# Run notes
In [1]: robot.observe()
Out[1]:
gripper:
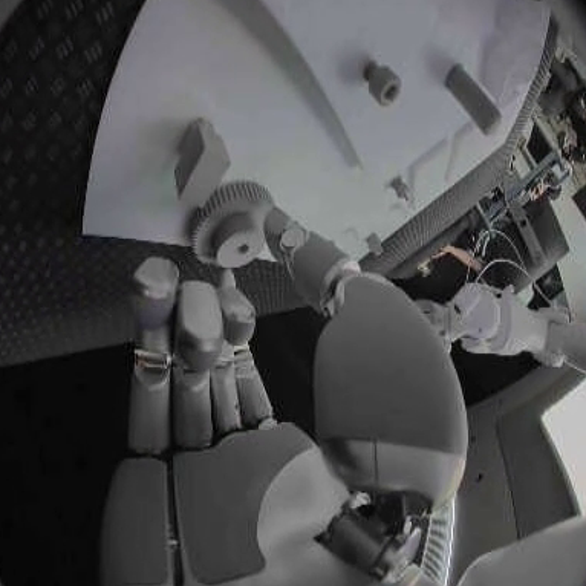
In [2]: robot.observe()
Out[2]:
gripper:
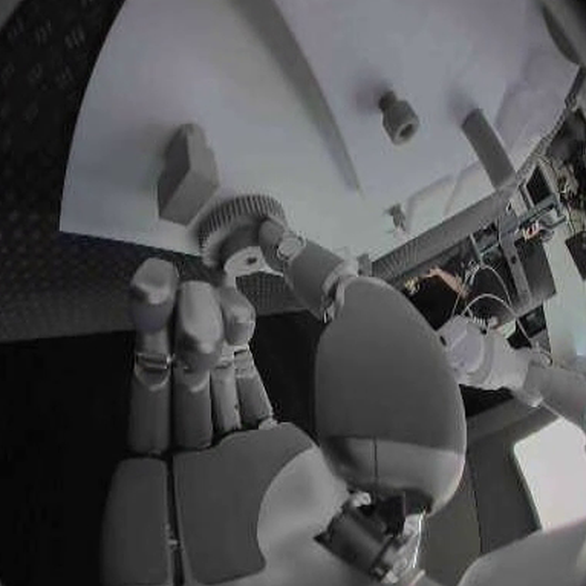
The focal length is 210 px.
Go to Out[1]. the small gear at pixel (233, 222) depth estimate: 115 mm
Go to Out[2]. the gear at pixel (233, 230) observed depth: 115 mm
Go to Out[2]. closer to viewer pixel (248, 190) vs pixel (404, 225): Pixel (248, 190)
